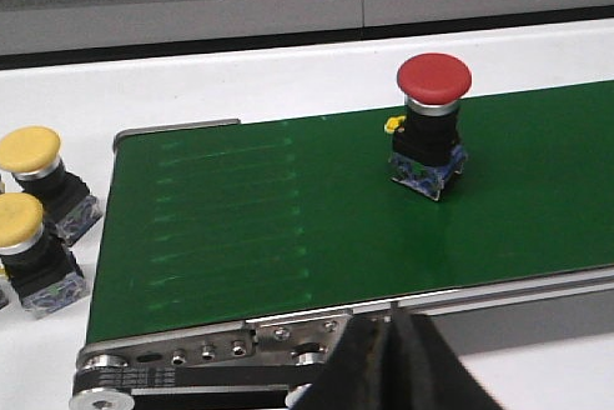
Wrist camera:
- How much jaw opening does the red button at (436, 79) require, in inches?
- 1.4in
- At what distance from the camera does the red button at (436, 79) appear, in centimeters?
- 29.8cm
